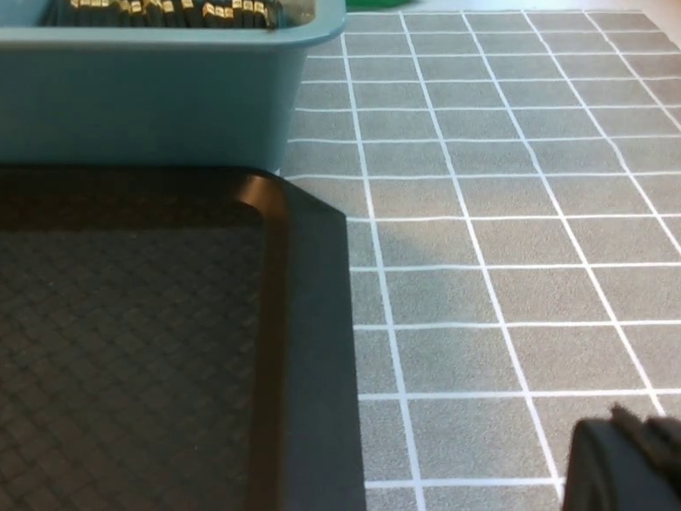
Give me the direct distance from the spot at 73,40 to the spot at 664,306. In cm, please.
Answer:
28.3 cm
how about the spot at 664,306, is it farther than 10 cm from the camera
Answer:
Yes
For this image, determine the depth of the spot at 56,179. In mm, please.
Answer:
402 mm
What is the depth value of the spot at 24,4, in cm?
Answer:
53.4 cm
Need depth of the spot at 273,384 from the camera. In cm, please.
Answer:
29.6 cm
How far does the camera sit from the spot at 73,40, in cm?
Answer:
34.5 cm
